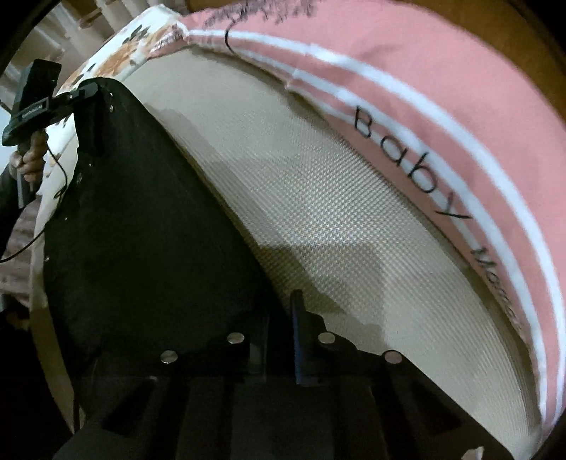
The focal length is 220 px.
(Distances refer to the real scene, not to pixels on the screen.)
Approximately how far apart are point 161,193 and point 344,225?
0.155m

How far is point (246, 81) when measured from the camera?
21.3 cm

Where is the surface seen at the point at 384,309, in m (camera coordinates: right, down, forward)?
(0.072, 0.048, 0.137)

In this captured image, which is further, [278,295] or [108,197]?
[108,197]

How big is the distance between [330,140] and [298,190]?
56 mm

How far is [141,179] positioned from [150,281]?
100mm

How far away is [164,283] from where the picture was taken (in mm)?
153

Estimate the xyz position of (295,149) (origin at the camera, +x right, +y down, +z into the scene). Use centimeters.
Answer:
(1.2, -7.8, 17.7)

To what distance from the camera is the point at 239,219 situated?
17.2cm

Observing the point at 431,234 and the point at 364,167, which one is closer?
the point at 431,234

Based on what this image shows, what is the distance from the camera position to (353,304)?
143 mm

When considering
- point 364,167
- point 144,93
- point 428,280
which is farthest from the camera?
point 144,93

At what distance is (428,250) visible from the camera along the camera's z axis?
0.457ft

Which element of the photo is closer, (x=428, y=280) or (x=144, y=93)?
(x=428, y=280)

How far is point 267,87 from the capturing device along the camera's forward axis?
0.665ft

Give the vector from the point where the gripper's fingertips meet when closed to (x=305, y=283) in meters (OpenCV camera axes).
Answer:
(0.016, -0.007, 0.023)

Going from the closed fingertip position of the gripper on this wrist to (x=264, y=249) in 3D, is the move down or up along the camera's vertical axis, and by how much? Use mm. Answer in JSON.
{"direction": "up", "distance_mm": 30}

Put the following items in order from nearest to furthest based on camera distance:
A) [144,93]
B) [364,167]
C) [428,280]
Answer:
[428,280]
[364,167]
[144,93]

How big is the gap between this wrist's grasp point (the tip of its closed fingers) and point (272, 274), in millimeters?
32

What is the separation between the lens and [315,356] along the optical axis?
0.078 meters

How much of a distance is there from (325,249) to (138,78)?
516 mm

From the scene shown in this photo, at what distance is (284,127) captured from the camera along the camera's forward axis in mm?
185

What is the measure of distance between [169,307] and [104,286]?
0.267 feet

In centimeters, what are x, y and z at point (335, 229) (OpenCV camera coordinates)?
(3.9, -0.8, 15.7)

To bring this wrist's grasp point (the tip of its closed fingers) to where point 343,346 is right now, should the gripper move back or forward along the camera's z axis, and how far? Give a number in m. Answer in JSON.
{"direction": "back", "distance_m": 0.051}

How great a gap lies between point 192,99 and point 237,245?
216 mm

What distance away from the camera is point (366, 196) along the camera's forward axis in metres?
0.157
